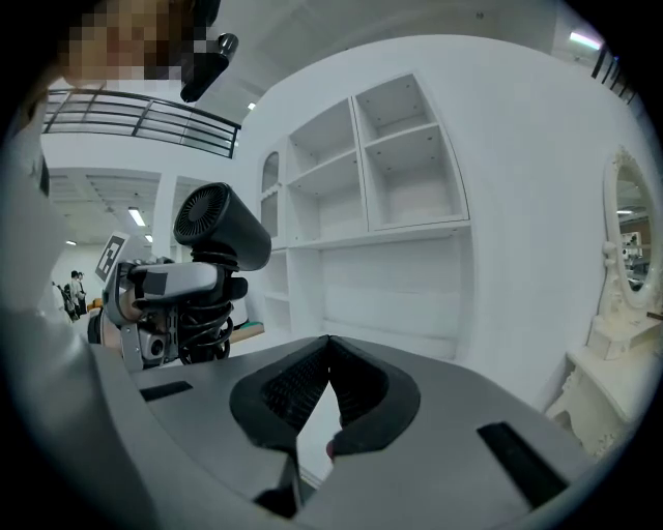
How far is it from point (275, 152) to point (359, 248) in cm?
71.1

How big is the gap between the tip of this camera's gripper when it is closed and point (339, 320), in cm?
76.0

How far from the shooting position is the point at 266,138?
4.103 feet

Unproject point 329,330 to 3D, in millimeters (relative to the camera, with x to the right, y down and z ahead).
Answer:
(-15, 384, 837)

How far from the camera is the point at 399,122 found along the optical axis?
552mm

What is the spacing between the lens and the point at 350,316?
777 millimetres

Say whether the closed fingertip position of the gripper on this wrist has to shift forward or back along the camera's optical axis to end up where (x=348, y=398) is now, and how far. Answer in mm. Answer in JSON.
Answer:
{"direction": "back", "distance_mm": 25}

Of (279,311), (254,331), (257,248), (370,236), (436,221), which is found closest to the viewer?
(257,248)

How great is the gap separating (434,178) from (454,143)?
24.1cm

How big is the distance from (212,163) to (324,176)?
210.9 centimetres

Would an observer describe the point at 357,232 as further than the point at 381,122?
No

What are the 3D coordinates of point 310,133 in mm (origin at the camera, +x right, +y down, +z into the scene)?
(-115, -670, 671)

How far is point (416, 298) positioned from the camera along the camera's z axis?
23.43 inches

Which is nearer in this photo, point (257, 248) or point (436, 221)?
point (257, 248)

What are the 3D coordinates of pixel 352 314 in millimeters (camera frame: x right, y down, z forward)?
(102, 263, 770)

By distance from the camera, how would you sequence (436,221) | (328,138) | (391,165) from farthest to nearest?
(328,138)
(391,165)
(436,221)

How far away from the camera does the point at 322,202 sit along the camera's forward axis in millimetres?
848

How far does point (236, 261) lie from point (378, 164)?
0.619 meters

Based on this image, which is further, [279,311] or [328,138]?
[279,311]

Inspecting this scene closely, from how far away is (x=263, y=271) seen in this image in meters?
0.859

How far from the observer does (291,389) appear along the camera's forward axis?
2.65 inches

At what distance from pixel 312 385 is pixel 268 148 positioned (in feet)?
3.552

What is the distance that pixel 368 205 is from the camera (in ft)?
1.527

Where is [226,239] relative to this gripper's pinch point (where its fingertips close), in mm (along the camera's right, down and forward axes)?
(-93, -75, 25)

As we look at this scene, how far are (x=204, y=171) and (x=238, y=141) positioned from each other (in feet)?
2.347

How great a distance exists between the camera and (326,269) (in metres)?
0.856

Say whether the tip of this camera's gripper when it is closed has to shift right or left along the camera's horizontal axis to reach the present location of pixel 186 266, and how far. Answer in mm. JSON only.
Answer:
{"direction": "left", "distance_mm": 121}
